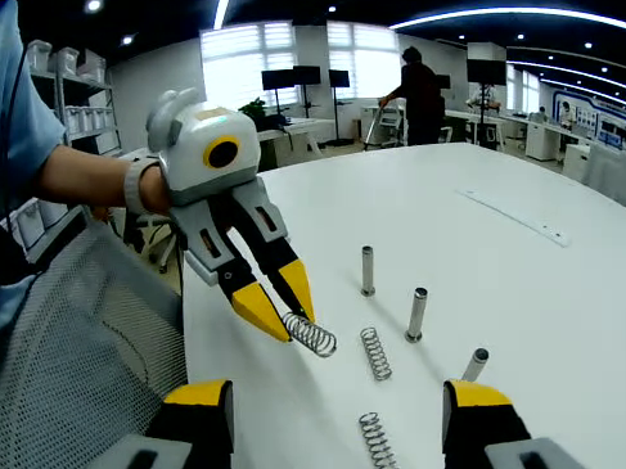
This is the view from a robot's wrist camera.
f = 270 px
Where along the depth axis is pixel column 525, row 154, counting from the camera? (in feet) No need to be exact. The depth is 12 feet.
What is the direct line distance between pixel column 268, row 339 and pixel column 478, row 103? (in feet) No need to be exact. Roughly 14 feet.
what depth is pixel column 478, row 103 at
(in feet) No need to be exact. 10 feet or so.
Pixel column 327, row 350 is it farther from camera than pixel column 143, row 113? No
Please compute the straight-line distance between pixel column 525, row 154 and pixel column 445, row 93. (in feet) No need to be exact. Estimated: 7 feet.
